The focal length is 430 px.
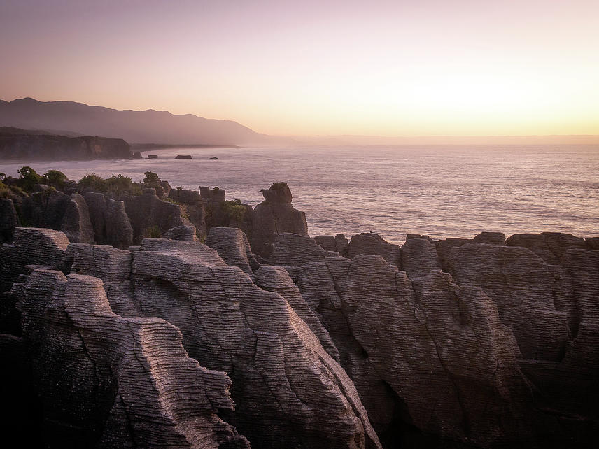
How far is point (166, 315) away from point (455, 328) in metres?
10.2

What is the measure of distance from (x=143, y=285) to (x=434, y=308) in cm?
1040

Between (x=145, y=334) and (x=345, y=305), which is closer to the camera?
(x=145, y=334)

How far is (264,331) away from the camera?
1329 cm

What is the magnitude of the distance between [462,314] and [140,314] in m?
11.5

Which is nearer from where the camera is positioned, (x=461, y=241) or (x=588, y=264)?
(x=588, y=264)

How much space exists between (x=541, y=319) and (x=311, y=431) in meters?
10.7

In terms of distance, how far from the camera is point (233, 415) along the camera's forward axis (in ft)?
43.7

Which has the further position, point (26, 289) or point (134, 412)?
point (26, 289)

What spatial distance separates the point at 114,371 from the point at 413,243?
50.0ft

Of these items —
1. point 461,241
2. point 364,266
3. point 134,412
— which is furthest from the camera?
point 461,241

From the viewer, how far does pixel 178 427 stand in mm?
10662

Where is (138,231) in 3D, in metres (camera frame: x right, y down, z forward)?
(-11.98, 0.50, 32.18)

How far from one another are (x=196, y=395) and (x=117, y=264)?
210 inches

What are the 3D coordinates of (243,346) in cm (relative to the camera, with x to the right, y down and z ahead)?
(-169, 371, 1317)

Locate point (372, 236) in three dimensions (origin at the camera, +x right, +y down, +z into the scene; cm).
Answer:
(413, 66, 2450)

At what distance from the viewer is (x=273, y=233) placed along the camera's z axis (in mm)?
37493

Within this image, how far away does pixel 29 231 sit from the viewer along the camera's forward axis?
53.0 ft

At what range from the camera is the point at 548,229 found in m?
75.5

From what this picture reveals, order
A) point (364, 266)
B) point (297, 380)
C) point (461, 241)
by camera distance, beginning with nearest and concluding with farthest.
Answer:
1. point (297, 380)
2. point (364, 266)
3. point (461, 241)

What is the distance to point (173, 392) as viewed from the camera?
11067 mm

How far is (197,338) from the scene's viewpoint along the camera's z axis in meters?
13.3

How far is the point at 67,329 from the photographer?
1175 cm
